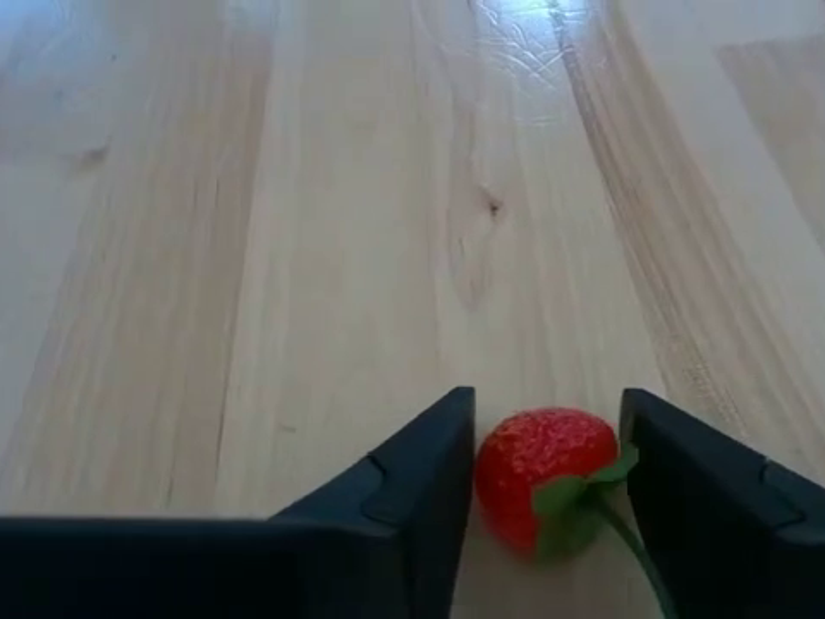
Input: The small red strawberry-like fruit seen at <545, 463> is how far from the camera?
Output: Roughly 9.3 cm.
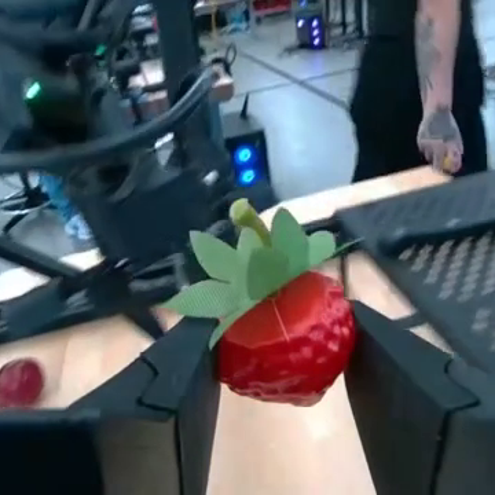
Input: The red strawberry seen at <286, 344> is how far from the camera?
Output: Roughly 8.7 cm.
